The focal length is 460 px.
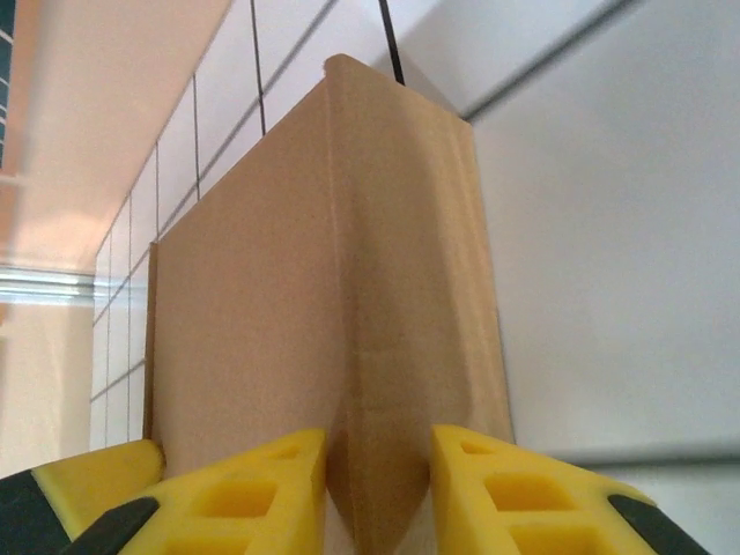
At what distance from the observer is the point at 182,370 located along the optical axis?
0.577ft

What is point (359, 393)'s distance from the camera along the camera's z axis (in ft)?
0.285

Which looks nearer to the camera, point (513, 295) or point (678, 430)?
point (678, 430)

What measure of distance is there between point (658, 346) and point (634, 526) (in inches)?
1.96

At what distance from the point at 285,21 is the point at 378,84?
16.5 cm

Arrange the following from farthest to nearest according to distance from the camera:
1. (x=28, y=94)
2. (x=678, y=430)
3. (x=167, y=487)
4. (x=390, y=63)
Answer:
(x=28, y=94) > (x=390, y=63) > (x=678, y=430) > (x=167, y=487)

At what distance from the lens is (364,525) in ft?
0.268

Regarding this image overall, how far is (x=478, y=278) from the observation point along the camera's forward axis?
4.81 inches

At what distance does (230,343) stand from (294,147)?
6.4 centimetres

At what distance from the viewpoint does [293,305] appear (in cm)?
11.6

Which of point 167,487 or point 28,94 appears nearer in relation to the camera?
point 167,487

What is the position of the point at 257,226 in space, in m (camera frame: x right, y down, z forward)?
(-0.034, -0.017, 0.137)

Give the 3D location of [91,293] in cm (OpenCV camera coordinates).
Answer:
(-43.1, 1.7, 70.3)

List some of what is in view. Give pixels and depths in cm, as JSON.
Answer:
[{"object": "paper box", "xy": [254, 324], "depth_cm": 13.1}]

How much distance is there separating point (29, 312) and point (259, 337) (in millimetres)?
706

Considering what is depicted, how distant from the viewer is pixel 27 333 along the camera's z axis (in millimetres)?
650

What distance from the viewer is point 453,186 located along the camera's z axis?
0.123 m

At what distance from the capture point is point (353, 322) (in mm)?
91
